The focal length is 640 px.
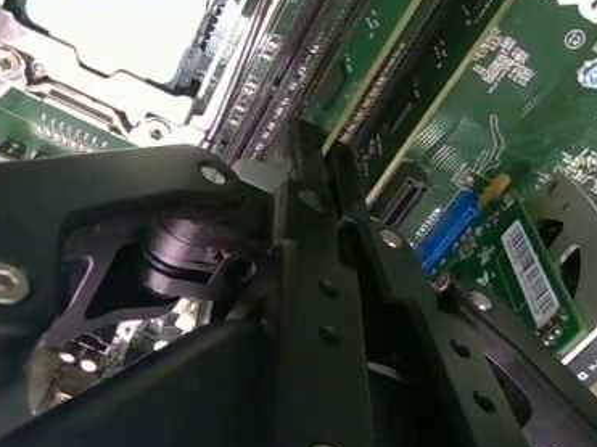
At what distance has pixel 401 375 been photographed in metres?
0.096

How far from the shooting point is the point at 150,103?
0.578 feet

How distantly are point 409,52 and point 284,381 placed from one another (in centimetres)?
11.8

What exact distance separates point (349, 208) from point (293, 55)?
0.056m

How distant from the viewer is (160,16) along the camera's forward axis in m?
0.161

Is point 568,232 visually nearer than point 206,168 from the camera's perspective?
No

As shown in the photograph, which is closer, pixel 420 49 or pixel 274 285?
pixel 274 285

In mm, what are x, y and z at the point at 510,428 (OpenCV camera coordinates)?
(27, 26, 84)

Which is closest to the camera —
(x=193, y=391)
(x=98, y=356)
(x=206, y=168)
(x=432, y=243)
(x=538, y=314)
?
(x=193, y=391)

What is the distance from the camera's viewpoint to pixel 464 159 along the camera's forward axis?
0.615 feet

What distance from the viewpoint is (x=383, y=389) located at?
9.1cm

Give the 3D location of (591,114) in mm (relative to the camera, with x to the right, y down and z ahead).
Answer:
(81, -30, 178)

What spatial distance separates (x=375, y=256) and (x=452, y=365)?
0.033 meters

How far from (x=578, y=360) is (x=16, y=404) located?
0.110 m

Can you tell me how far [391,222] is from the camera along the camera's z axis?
192mm

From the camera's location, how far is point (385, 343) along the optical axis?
0.106 meters

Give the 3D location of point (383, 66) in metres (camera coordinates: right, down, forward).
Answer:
(0.022, -0.042, 0.168)

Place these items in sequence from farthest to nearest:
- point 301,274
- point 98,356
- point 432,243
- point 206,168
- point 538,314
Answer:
point 98,356 > point 432,243 > point 538,314 > point 206,168 > point 301,274

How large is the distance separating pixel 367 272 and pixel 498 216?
7.1cm

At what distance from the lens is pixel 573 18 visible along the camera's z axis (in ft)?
0.537

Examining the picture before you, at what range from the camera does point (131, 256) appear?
0.354 ft

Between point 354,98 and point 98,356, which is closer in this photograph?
point 354,98

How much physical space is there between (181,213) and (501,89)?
10.9cm
